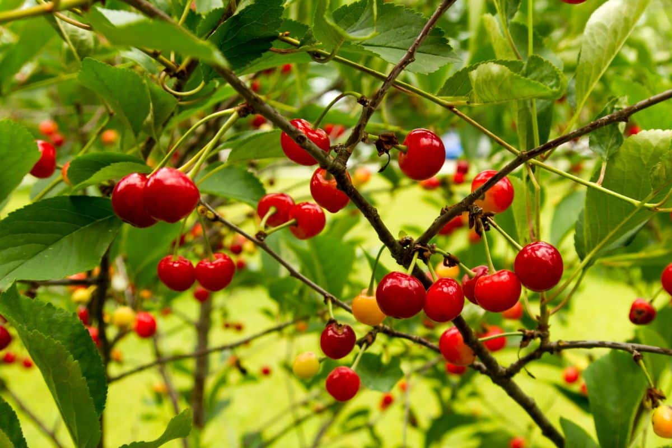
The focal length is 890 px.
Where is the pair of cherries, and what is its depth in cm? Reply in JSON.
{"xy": [154, 197], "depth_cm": 32.6}
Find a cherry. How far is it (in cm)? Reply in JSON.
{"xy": [170, 195], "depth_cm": 32.6}
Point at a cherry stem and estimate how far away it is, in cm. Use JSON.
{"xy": [373, 271], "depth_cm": 37.9}
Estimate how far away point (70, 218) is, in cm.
39.8
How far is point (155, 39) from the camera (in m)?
0.250
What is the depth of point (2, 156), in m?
0.407
